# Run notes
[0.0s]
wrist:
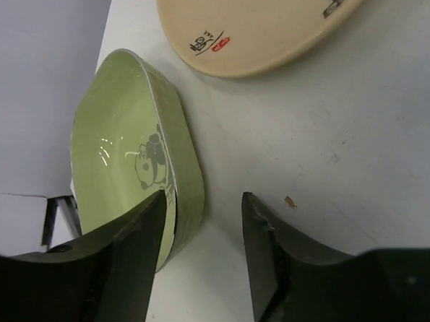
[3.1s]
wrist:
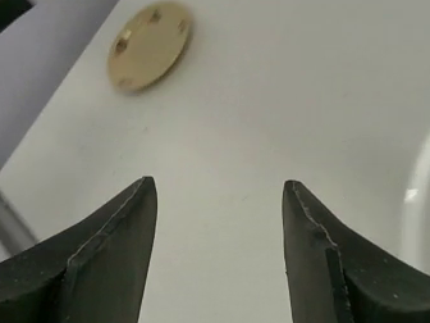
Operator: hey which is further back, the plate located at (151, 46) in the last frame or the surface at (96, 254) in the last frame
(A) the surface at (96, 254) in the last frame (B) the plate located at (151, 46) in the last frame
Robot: (B) the plate located at (151, 46) in the last frame
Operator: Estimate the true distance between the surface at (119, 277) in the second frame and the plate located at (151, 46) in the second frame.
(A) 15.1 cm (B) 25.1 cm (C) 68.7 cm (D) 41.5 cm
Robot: (C) 68.7 cm
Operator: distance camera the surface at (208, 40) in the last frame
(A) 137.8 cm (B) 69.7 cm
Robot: (B) 69.7 cm
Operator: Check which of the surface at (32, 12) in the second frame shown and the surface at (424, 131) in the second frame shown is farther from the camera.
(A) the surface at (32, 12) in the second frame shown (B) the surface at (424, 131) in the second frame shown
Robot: (A) the surface at (32, 12) in the second frame shown
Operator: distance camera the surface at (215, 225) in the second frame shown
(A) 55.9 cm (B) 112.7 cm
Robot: (A) 55.9 cm
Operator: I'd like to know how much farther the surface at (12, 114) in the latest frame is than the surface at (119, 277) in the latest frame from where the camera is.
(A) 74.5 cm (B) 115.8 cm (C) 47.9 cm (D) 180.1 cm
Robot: (A) 74.5 cm
